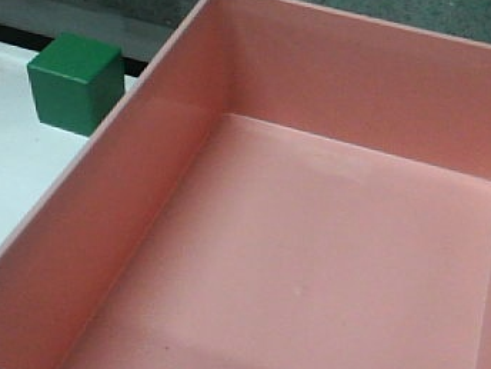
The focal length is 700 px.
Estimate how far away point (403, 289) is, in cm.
44.1
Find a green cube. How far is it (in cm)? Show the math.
Position in the image: (76, 77)
Opposite edges: (61, 127), (86, 39)
Apparent size = √((86 - 61)² + (127 - 39)²) = 91 px
Real size ≈ 6.6 cm
Distance = focal length × real size / apparent size = 700 × 6.6 / 91 = 50.8 cm
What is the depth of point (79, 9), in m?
0.55
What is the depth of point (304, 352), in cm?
40.4
